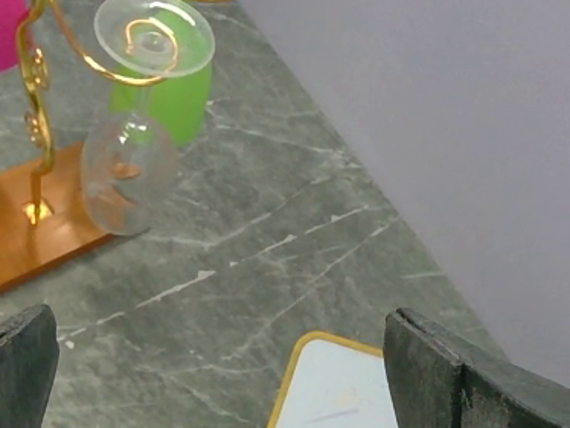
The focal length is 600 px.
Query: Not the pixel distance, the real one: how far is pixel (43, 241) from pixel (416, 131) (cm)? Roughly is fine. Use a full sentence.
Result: The actual distance between pixel (43, 241) and pixel (416, 131) is close to 45 cm.
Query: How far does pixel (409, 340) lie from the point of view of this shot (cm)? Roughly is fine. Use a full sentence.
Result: The estimated depth of pixel (409, 340) from the camera is 13 cm.
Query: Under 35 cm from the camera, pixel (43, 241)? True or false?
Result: False.
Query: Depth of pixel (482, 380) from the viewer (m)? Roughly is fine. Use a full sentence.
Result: Seen from the camera, pixel (482, 380) lies at a depth of 0.10 m.
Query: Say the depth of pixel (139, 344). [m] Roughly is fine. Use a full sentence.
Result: Along the camera's viewing axis, pixel (139, 344) is 0.59 m out.
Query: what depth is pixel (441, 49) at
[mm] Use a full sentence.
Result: Seen from the camera, pixel (441, 49) lies at a depth of 675 mm.
